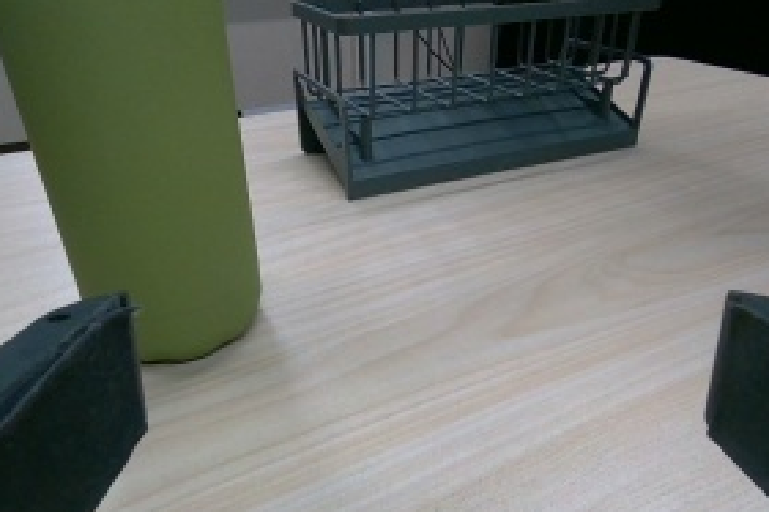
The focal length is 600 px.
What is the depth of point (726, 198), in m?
0.36
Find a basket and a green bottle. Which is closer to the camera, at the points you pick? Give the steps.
Basket: at (491, 105), depth ≈ 43.4 cm
Green bottle: at (105, 15), depth ≈ 16.6 cm
Depths: 16.6 < 43.4
Answer: green bottle
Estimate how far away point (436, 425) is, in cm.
20.2
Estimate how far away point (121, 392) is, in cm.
8.3
